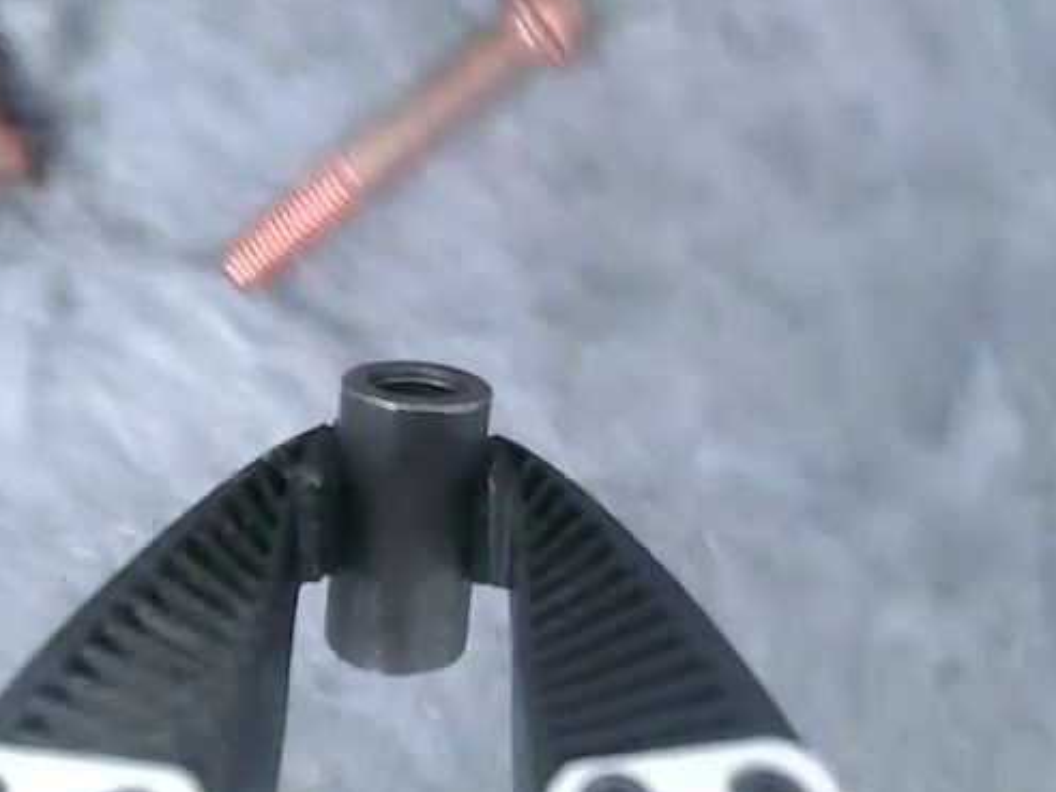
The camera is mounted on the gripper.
[INFO] the dark metal sleeve at x=413, y=419 length: 4 cm
